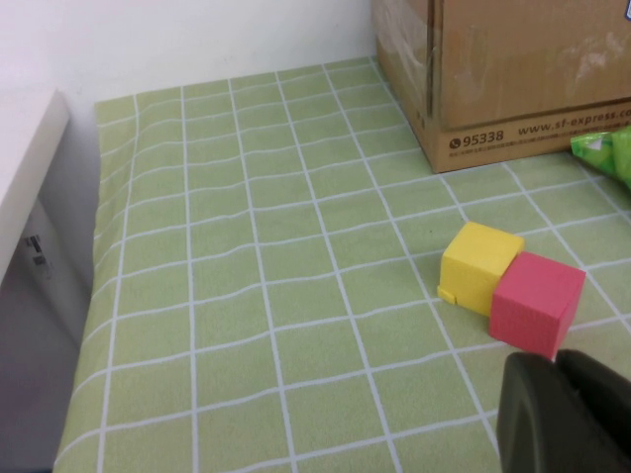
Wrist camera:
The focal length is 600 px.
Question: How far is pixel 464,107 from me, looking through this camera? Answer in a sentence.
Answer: The distance from the camera to pixel 464,107 is 428 mm.

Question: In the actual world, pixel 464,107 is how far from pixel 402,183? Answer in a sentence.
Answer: Pixel 464,107 and pixel 402,183 are 75 mm apart.

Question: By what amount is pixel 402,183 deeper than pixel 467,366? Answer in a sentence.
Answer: Relative to the camera, pixel 402,183 is deeper than pixel 467,366 by 138 mm.

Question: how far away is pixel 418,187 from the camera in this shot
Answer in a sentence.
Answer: From where the picture was taken, pixel 418,187 is about 464 mm away.

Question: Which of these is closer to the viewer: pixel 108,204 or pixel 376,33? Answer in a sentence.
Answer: In this photo, of pixel 108,204 and pixel 376,33, the one closer to the camera is pixel 108,204.

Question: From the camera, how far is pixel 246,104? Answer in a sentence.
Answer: The distance between the lens and pixel 246,104 is 598 mm.

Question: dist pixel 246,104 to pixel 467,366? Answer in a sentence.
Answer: In the real scene, pixel 246,104 and pixel 467,366 are separated by 368 mm, point to point.

